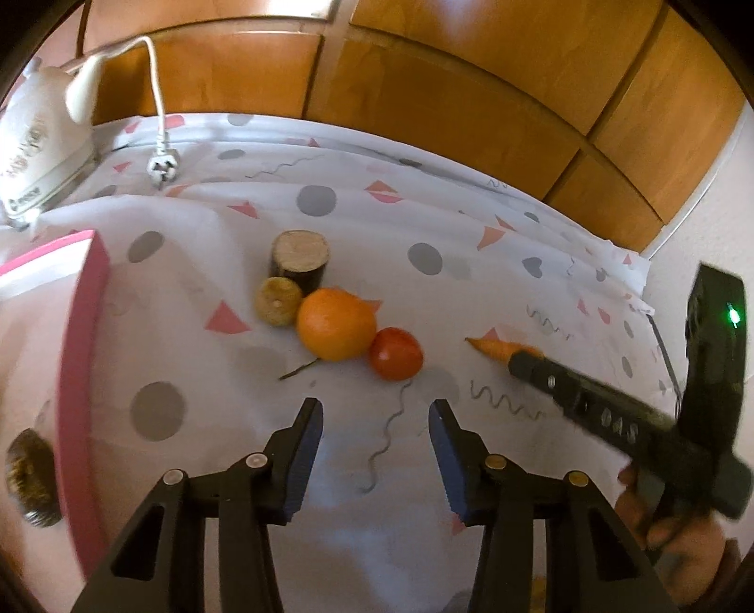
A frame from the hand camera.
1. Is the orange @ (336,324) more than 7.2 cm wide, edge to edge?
no
